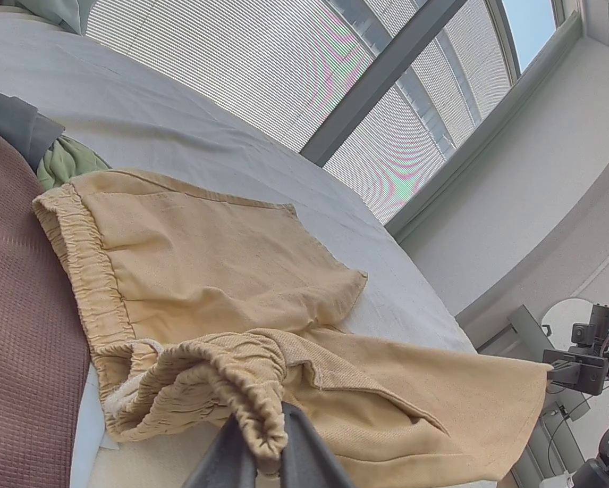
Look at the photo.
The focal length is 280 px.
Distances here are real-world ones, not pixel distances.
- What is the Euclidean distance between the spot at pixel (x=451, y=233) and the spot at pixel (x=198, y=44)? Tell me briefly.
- Just about 200.5 cm.
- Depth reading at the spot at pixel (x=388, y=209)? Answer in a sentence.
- I'd estimate 211.7 cm.
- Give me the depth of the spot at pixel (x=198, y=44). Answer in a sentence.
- It's roughly 92.8 cm from the lens.
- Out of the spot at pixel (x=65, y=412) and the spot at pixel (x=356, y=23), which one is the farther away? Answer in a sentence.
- The more distant is the spot at pixel (x=356, y=23).
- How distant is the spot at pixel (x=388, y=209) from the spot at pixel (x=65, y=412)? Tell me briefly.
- About 219.7 cm.
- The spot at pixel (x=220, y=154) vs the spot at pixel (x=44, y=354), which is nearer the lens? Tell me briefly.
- Should be the spot at pixel (x=44, y=354).
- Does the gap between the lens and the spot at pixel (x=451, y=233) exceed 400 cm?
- no
